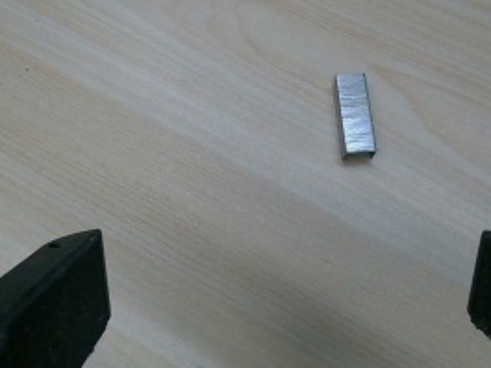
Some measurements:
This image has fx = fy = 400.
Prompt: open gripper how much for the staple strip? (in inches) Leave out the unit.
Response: 0.5

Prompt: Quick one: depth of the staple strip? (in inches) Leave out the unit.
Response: 6.4

